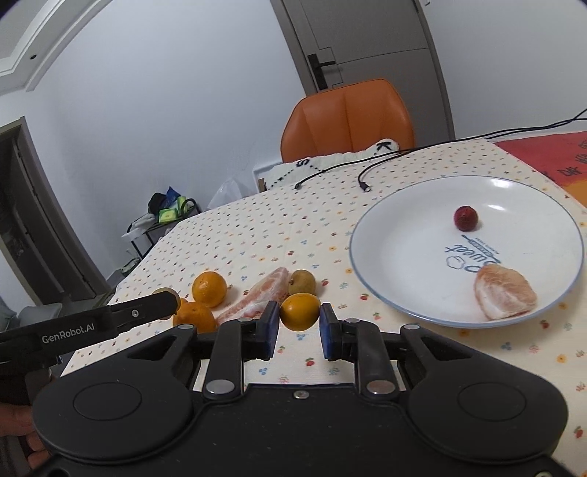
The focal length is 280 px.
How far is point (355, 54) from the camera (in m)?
1.33
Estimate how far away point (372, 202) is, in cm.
36.3
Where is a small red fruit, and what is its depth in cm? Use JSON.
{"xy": [465, 216], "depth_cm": 22.9}
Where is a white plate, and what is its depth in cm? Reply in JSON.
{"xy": [410, 255], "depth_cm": 23.9}
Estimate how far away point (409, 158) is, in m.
0.47
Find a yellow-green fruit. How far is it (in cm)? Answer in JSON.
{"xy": [302, 282], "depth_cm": 23.9}
